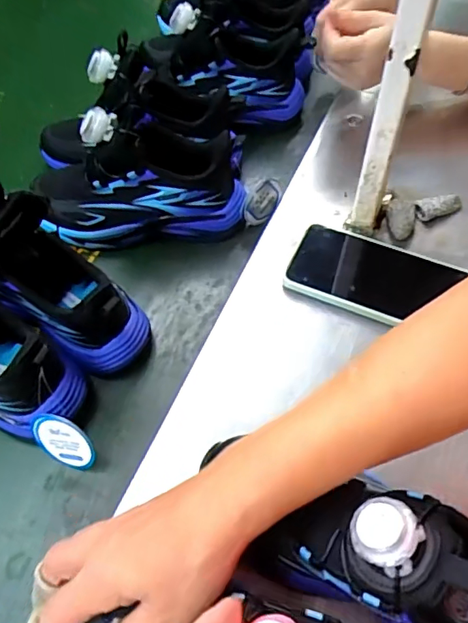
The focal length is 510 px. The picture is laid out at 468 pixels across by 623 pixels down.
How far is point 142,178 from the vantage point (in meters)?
0.461

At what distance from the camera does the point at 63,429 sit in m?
0.372

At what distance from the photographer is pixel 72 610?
10.42 inches

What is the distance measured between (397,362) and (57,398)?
25.3cm

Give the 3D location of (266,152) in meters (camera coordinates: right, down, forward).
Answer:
(0.038, -0.187, 0.599)

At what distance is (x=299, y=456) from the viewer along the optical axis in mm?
244

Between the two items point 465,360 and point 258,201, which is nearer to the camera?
point 465,360

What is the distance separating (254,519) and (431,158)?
1.491 feet

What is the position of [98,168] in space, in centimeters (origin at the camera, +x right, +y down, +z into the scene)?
(-12.4, -13.1, 46.8)

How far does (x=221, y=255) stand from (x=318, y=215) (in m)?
0.106

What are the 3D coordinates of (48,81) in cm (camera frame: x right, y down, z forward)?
(-25.1, -31.2, 69.1)

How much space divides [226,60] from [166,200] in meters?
0.180

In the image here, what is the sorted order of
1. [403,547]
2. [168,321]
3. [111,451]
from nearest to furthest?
[403,547] < [111,451] < [168,321]

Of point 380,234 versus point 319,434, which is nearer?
point 319,434

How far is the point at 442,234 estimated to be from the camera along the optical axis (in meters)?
0.480

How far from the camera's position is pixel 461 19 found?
700mm

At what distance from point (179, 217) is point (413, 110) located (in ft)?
1.041

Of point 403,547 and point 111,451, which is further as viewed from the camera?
point 111,451

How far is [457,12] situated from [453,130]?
23.6 cm

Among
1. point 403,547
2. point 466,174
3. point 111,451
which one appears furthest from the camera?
point 466,174

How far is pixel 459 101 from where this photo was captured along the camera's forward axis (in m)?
0.582

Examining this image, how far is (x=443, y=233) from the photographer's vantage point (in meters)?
0.481

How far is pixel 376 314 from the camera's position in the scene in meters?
0.423
